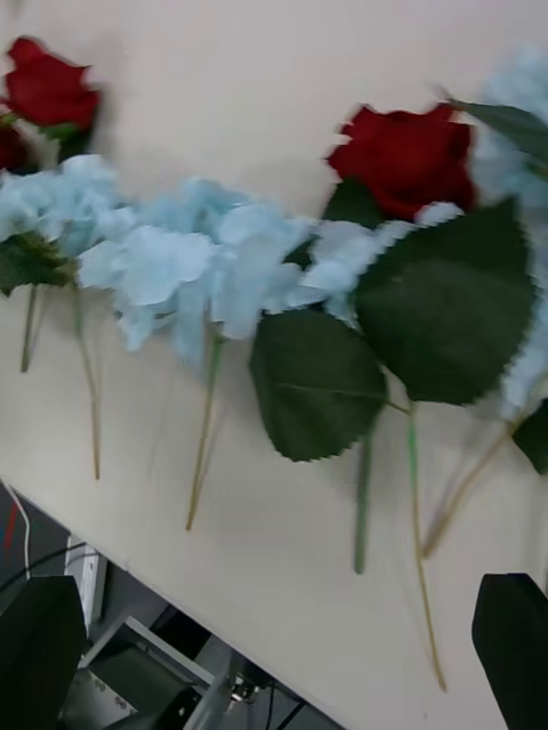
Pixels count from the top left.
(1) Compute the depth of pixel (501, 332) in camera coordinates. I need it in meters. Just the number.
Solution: 0.196
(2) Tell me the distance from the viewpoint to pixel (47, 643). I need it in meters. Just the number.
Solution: 0.084
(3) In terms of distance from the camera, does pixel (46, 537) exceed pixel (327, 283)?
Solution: yep
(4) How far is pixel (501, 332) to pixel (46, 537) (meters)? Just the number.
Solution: 1.842
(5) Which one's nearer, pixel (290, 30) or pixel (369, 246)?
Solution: pixel (369, 246)
